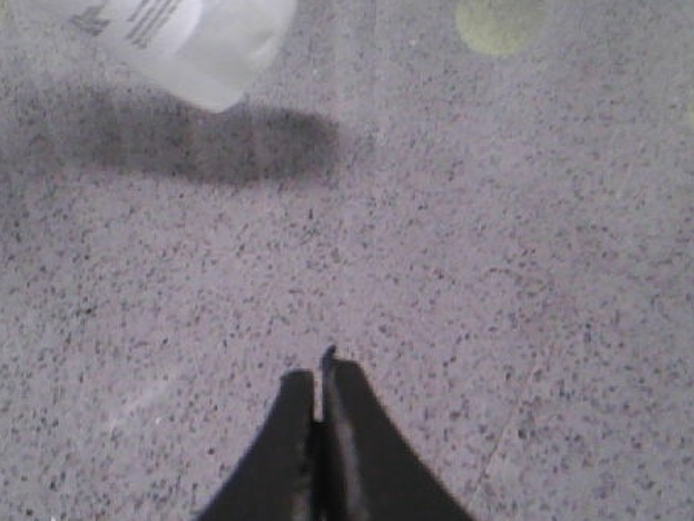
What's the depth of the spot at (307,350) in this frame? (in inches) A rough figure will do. 11 inches
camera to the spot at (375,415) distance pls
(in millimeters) 97 millimeters
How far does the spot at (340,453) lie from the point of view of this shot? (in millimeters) 89 millimeters
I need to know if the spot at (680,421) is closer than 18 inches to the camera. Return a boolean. true
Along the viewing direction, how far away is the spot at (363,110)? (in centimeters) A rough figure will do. 42 centimeters
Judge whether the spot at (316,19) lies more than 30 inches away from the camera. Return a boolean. false
